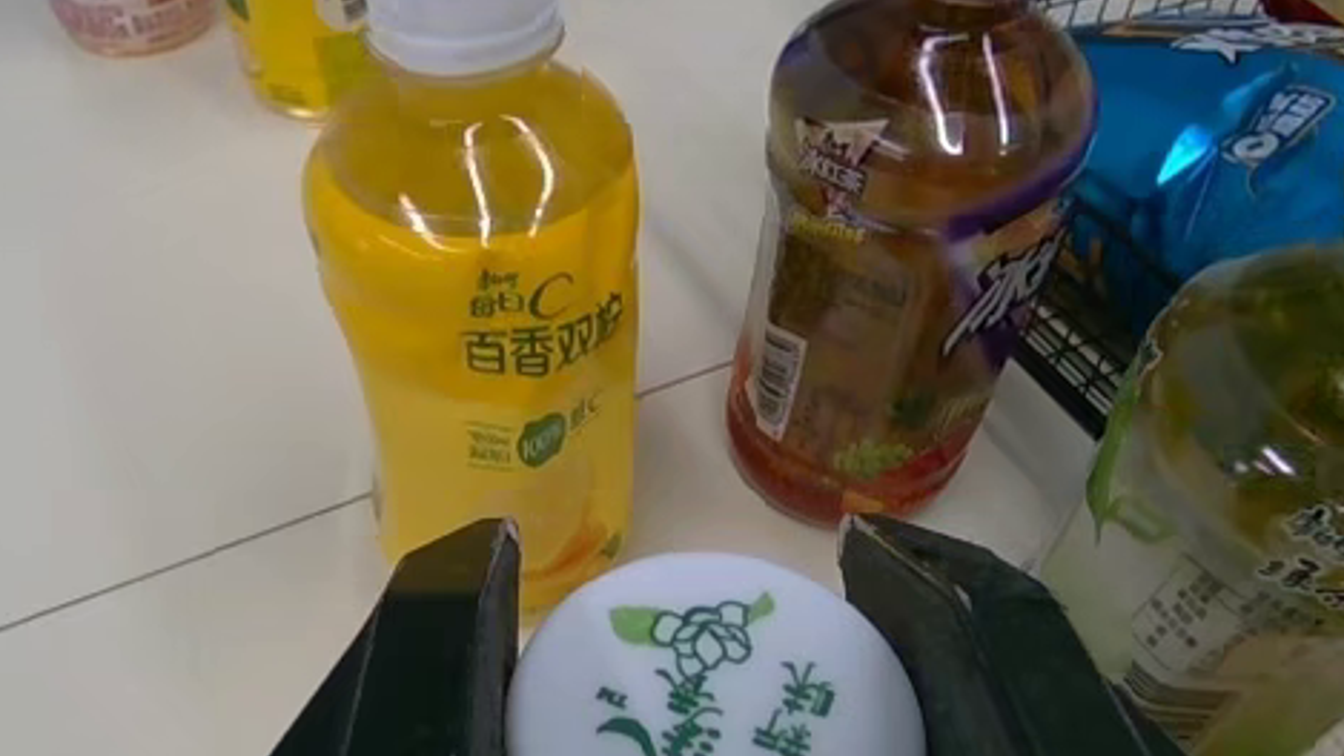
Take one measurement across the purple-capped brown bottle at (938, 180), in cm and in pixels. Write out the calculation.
Physical size ≈ 5.7 cm
Edge pixels: (766, 157), (1064, 197)
Apparent size = √((1064 − 766)² + (197 − 157)²) = 301 px
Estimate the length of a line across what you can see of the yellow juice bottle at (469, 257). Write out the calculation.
Physical size ≈ 5.6 cm
Edge pixels: (313, 257), (634, 257)
Apparent size = 634 − 313 = 321 px
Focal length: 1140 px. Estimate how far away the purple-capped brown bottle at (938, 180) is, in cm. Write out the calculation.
Depth = focal length × physical size ÷ apparent size = 1140 × 5.7 ÷ 301 = 21.6 cm
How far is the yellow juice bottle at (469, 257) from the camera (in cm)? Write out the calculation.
Depth = focal length × physical size ÷ apparent size = 1140 × 5.6 ÷ 321 = 19.9 cm
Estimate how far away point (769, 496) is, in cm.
29.3
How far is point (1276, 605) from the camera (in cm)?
16.3
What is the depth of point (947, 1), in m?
0.20
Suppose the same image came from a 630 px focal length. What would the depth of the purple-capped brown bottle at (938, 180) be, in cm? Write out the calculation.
Depth = focal length × physical size ÷ apparent size = 630 × 5.7 ÷ 301 = 11.9 cm
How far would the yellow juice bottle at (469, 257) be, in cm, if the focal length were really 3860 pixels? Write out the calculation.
Depth = focal length × physical size ÷ apparent size = 3860 × 5.6 ÷ 321 = 67.3 cm
